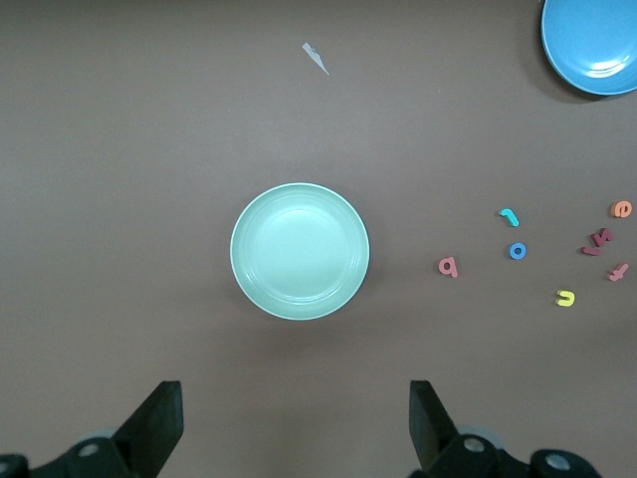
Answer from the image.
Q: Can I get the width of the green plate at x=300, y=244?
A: 7.8 in.
